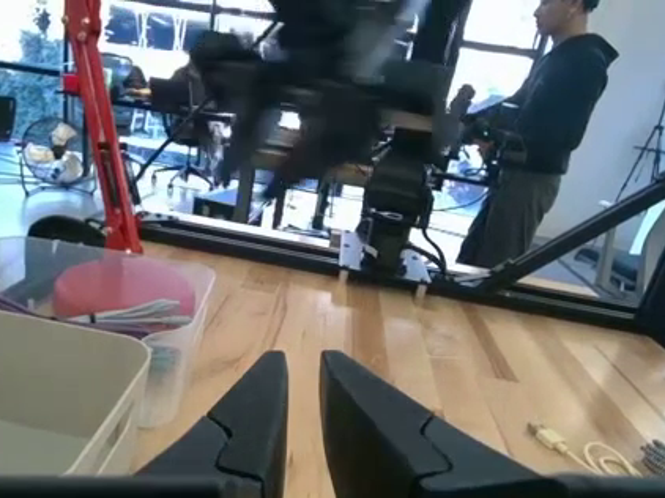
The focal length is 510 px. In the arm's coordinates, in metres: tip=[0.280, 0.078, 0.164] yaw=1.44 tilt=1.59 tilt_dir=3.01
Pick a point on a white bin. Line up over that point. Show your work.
White bin: pixel (19, 386)
Going straight down, the gripper lands: below the image
Error right in the image: about -0.157 m
Error up in the image: about 0.196 m
Image right, in the arm's axes = (cos(yaw), sin(yaw)) = (cos(1.44), sin(1.44)) = (0.130, 0.991)
Image up, in the arm's axes = (-sin(yaw), cos(yaw)) = (-0.991, 0.130)
Move = error right * image right + error up * image up = -0.157 * (0.130, 0.991) + 0.196 * (-0.991, 0.130) = (-0.215, -0.130) m
Goal = tip + move = (0.280, 0.078) + (-0.215, -0.130) = (0.065, -0.052) m
Distance to move = sqrt((-0.215)^2 + (-0.130)^2) = 0.251 m
Lined up before moving (within 0.02 m)? 0.251 >= 0.02, so no
